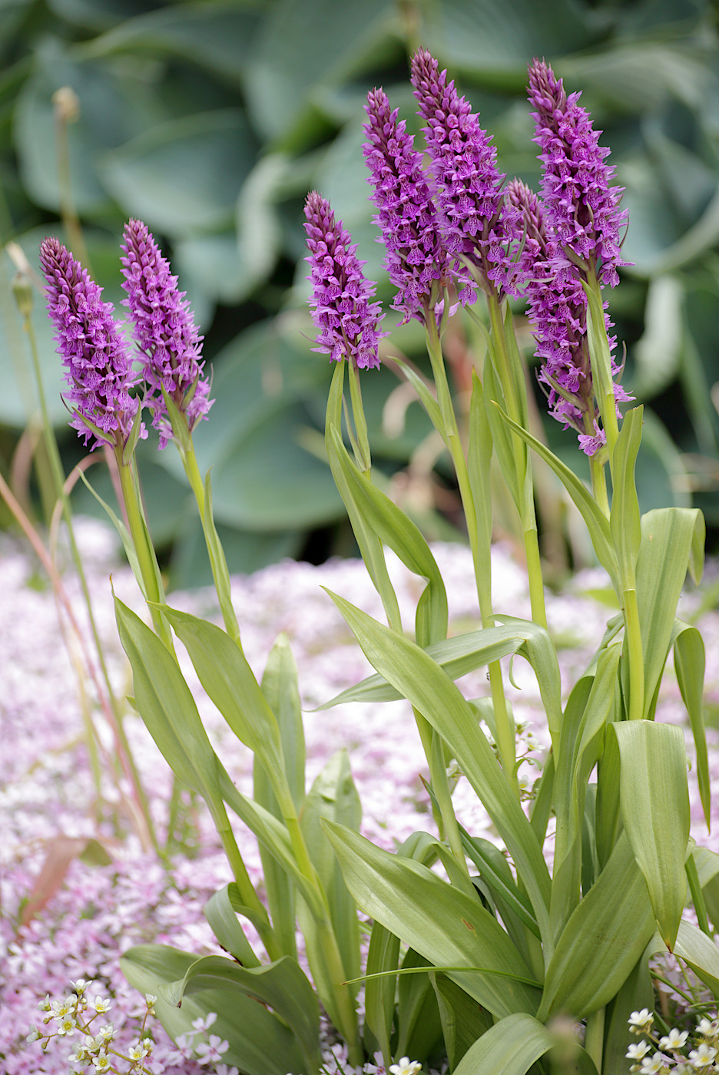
Estimate how far from the lens the purple orchid flower spike seen at <465, 177> is. (in inches) No need to be exact. Don't use digits.
Nineteen inches
How far apart, point to point, are the surface at <409, 687> and the purple orchid flower spike seen at <465, 177> in inches? No need to be exact. Don't use digits.
Eight inches
What's the 3D distance the broad strap-shaped leaf seen at <460, 739> to the surface at <346, 289> in inches? No need to be exact. Don't use digits.
Eight inches
What depth would a depth sensor at the camera report for the broad strap-shaped leaf seen at <460, 739> in inches? No need to be exact. Don't use digits.
Twenty inches
Depth estimate for the surface at <650, 752>, please. (in inches) No need to be exact. Don't use digits.
Nineteen inches
Can you measure the surface at <621, 869> to the surface at <650, 752> in inches? No need to be exact. Don't use digits.
Two inches
What is the distance between the camera and the surface at <409, 687> in inches? No need to be exact. Don't use digits.
Twenty inches
depth from camera for the surface at <346, 289>
(in inches) No need to be exact. Don't use digits.
Nineteen inches
